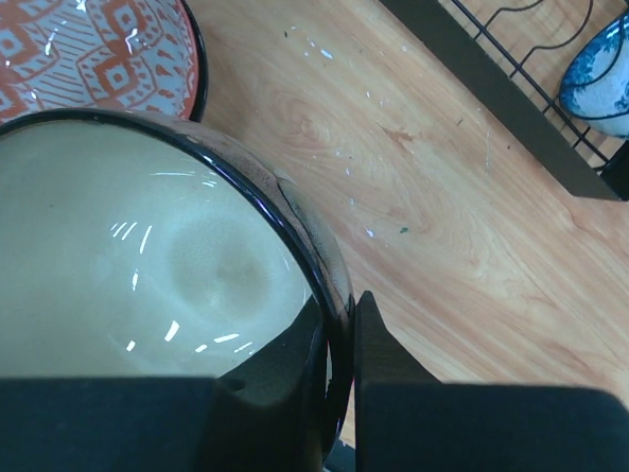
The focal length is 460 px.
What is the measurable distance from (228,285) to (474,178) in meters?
0.22

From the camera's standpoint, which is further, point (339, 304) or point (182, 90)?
point (182, 90)

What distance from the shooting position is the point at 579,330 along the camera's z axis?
35.6 centimetres

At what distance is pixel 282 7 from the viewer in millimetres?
298

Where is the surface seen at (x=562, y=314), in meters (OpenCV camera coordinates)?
(0.203, 0.064, 0.352)

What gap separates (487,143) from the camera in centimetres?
32.5

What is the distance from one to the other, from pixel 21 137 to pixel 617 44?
0.36 meters

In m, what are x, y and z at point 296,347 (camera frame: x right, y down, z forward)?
(-0.003, 0.023, 0.096)

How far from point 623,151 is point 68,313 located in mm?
353

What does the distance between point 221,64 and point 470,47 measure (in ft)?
0.51

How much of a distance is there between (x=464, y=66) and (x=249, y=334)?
0.689 ft

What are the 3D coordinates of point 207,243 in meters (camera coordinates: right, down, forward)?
(-0.039, 0.003, 0.174)

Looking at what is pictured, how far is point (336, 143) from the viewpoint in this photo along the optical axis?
315 mm

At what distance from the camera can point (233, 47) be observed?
0.30 meters

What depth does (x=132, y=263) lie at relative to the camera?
0.17 meters

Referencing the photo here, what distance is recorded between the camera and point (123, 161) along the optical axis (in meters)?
0.14

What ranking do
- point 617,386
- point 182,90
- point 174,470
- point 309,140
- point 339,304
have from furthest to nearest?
1. point 617,386
2. point 309,140
3. point 182,90
4. point 339,304
5. point 174,470

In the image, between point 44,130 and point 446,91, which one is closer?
point 44,130

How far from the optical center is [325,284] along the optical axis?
0.11 metres

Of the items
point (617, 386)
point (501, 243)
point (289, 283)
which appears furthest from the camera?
point (617, 386)

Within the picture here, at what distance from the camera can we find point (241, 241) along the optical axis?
16.9 cm

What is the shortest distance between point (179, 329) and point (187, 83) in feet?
0.38
